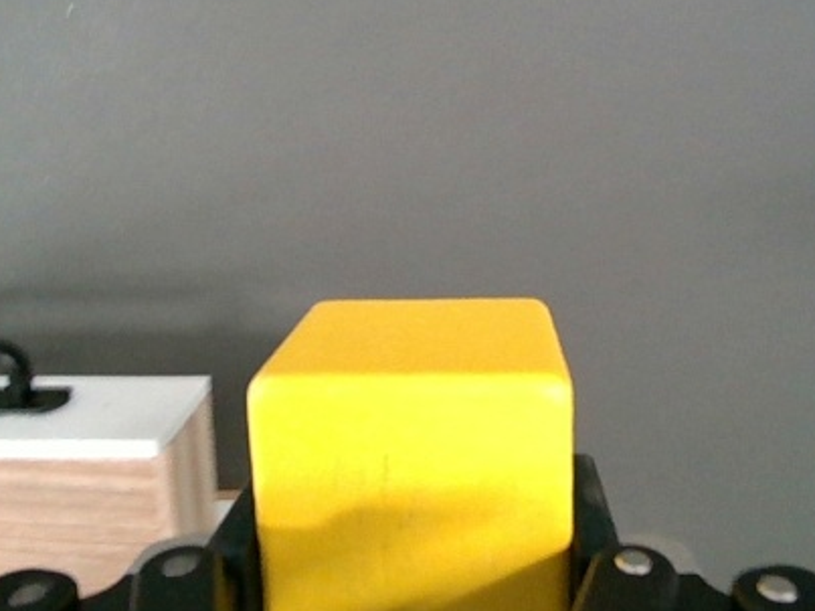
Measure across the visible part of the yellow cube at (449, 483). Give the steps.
Physical size ≈ 5.0 cm
Edge pixels: (253, 483), (571, 483)
Apparent size = 571 - 253 = 318 px
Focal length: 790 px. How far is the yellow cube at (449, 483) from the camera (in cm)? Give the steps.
Distance from the camera = focal length * physical size / apparent size = 790 * 5.0 / 318 = 12.4 cm
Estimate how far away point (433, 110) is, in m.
0.514
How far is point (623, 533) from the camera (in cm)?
59.7
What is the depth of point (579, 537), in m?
0.128
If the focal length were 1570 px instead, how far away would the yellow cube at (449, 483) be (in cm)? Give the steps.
Distance from the camera = focal length * physical size / apparent size = 1570 * 5.0 / 318 = 24.7 cm
